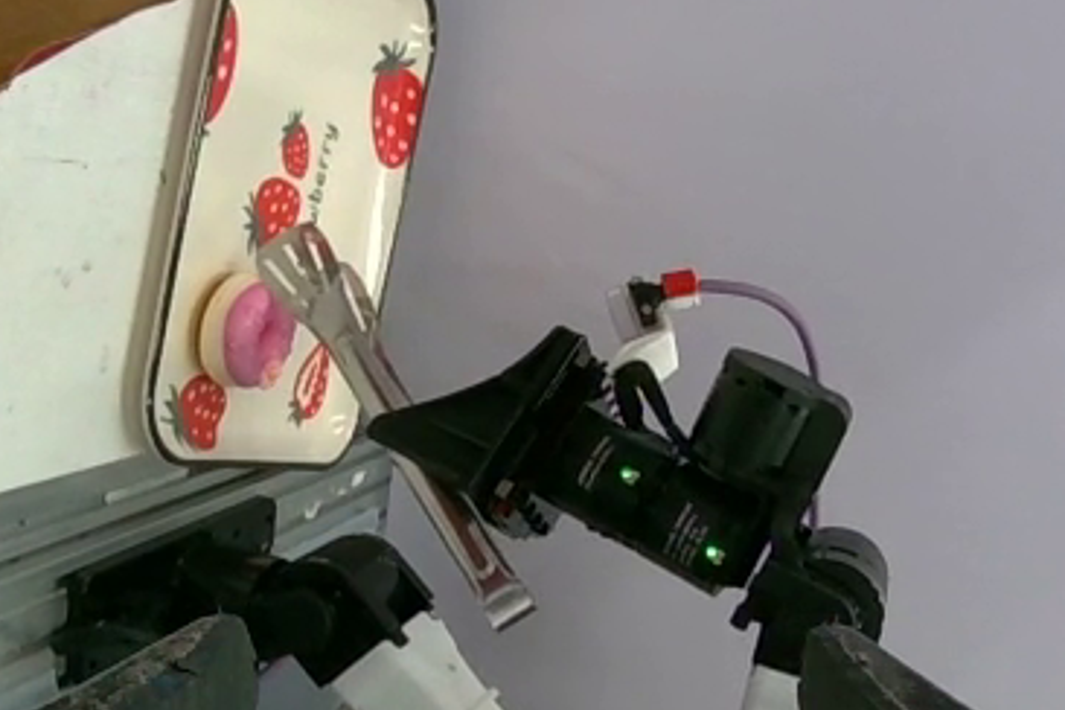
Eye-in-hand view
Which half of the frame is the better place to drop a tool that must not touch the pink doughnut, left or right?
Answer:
right
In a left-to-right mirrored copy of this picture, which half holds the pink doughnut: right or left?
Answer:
right
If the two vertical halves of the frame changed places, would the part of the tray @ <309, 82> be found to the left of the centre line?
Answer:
no
